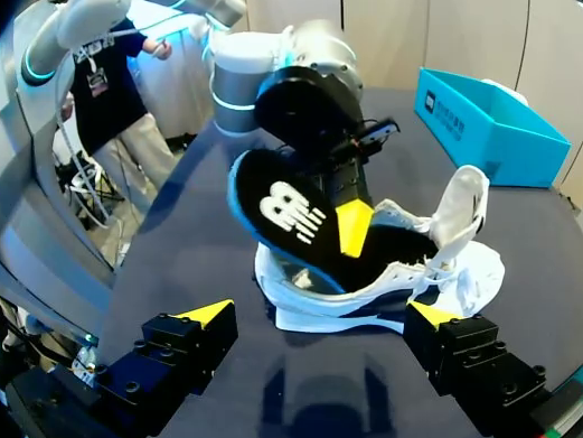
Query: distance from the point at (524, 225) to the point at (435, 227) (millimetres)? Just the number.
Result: 300
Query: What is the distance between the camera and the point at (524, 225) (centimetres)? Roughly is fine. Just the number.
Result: 27
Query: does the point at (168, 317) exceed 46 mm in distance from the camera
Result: Yes
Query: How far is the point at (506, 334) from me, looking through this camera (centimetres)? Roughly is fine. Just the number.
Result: 18
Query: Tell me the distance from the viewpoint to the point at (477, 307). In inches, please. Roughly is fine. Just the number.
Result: 7
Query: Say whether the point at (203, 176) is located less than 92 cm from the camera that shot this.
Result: Yes
